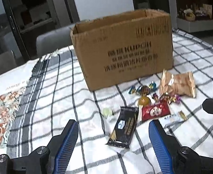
Input: Camera-to-beige crisp bag located at (178,84) range, in millimeters? Leave out the unit.
Output: 274
Input: Camera distance of the open cardboard box located at (124,47), in millimeters? Leave out the unit.
Output: 311
Input: Checking: how far is pixel (107,144) from my camera right now, in millimeters? Leave out the unit.
Output: 227
Input: i need the depth for pixel (17,48)
In millimeters, please. Leave out the unit.
Output: 1499
Input: What's the depth of the red packet located at (155,111) in this frame, in millimeters? Leave out the unit.
Output: 249
Input: dist the checked tablecloth located at (92,172) to the red packet located at (155,111), in millimeters? Leave out the unit.
Output: 153
